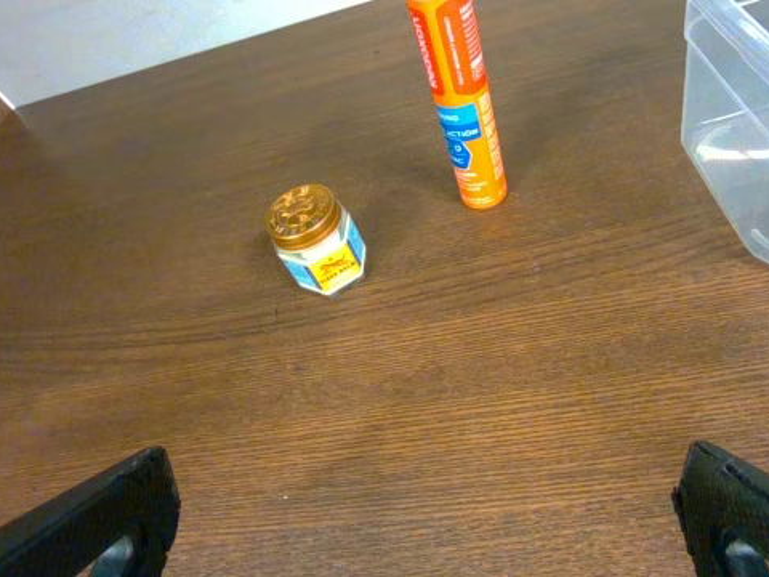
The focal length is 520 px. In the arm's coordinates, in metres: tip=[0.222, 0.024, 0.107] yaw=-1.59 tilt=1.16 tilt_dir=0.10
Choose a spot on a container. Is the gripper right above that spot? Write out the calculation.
Container: pixel (442, 34)
Spot straight below the gripper: below the picture
Offset right in the picture ≈ 0.000 m
Offset up in the picture ≈ 0.195 m
Picture right, in the arm's axes = (cos(yaw), sin(yaw)) = (cos(-1.59), sin(-1.59)) = (-0.019, -1.000)
Picture up, in the arm's axes = (-sin(yaw), cos(yaw)) = (1.000, -0.019)
Move = offset right × picture right + offset up × picture up = 0.000 × (-0.019, -1.000) + 0.195 × (1.000, -0.019) = (0.195, -0.004) m
Target = tip + move = (0.222, 0.024) + (0.195, -0.004) = (0.417, 0.020) m
Length of the move = √(0.195² + (-0.004)²) = 0.195 m
Lined up (within 0.02 m)? 0.195 ≥ 0.02, so no
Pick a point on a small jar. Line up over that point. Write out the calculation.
Small jar: pixel (311, 226)
Spot straight below the gripper: below the picture
Offset right in the picture ≈ -0.082 m
Offset up in the picture ≈ 0.155 m
Picture right, in the arm's axes = (cos(yaw), sin(yaw)) = (cos(-1.59), sin(-1.59)) = (-0.019, -1.000)
Picture up, in the arm's axes = (-sin(yaw), cos(yaw)) = (1.000, -0.019)
Move = offset right × picture right + offset up × picture up = -0.082 × (-0.019, -1.000) + 0.155 × (1.000, -0.019) = (0.157, 0.079) m
Target = tip + move = (0.222, 0.024) + (0.157, 0.079) = (0.379, 0.103) m
Length of the move = √(0.157² + 0.079²) = 0.176 m
Lined up already (within 0.02 m)? 0.176 ≥ 0.02, so no
